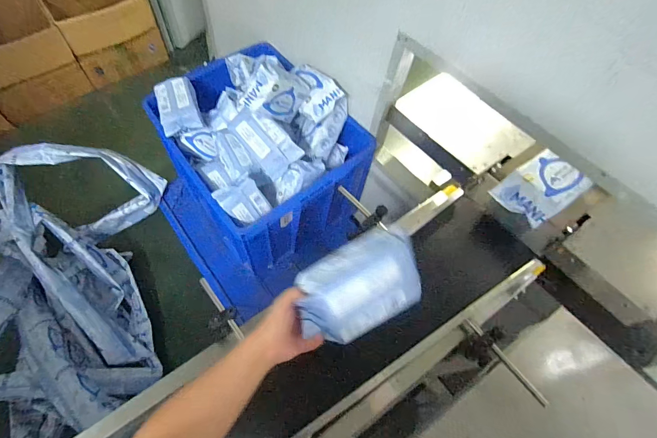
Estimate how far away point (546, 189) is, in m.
0.62
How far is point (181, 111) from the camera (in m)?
0.94
